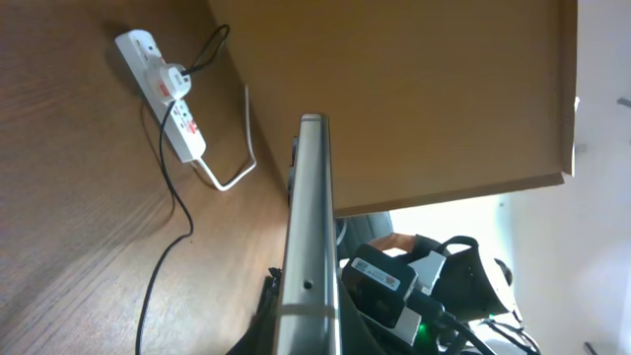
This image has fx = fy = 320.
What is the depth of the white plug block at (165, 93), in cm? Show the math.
Actual span: about 6.9 cm
Opposite edges: (149, 102), (190, 80)
Span in the image = sqrt((190 - 149)^2 + (102 - 80)^2) = 47 px
Depth = focal length * actual span / span in the image = 320 * 6.9 / 47 = 47.0 cm
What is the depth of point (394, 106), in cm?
83.1
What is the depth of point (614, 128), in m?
2.092
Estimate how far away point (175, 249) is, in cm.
46.7
